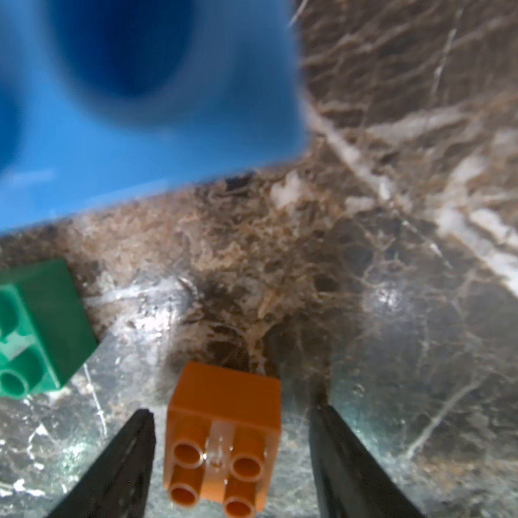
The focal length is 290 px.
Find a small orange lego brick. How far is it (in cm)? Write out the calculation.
Location: (225, 405)
Edge pixels: (166, 430), (277, 453)
Size in pixels = sqrt((277 - 166)**2 + (453 - 430)**2) = 113 px
Physical size ~ 3.1 cm
Distance = focal length * physical size / size in pixels = 290 * 3.1 / 113 = 8.0 cm
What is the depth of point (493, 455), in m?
0.094
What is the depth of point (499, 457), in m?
0.094
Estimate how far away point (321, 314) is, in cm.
8.6
